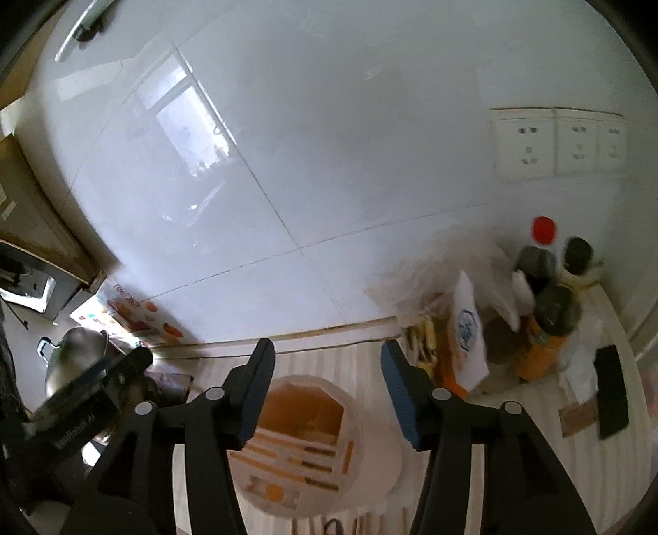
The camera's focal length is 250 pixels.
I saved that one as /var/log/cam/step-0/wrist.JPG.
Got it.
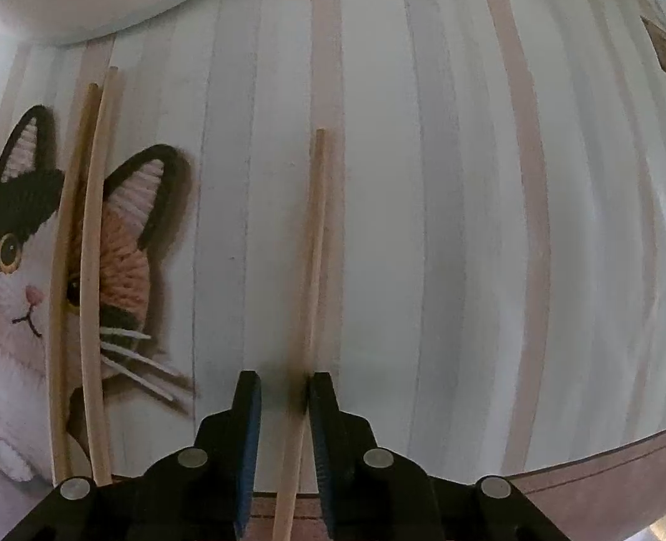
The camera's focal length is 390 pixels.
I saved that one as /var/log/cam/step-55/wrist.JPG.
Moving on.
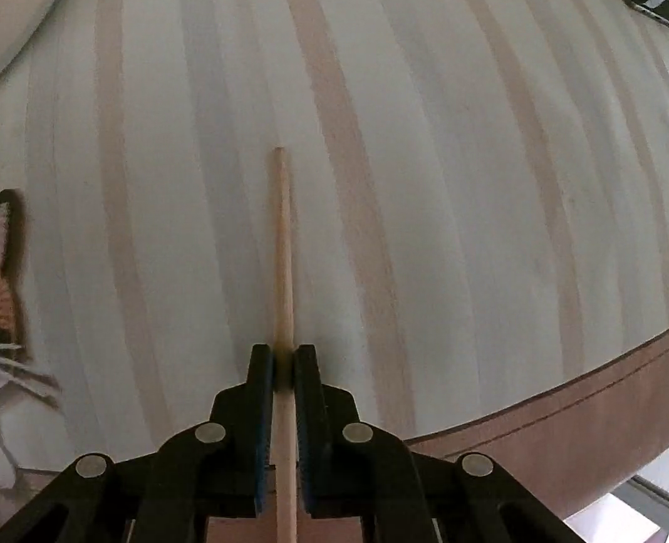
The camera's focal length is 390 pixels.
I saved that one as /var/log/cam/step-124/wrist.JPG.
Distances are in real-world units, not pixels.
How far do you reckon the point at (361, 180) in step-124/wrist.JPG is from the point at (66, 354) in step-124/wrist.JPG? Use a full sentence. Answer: Between the point at (361, 180) in step-124/wrist.JPG and the point at (66, 354) in step-124/wrist.JPG, the distance is 143 millimeters.
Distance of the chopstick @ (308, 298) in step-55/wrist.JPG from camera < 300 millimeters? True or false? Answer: true
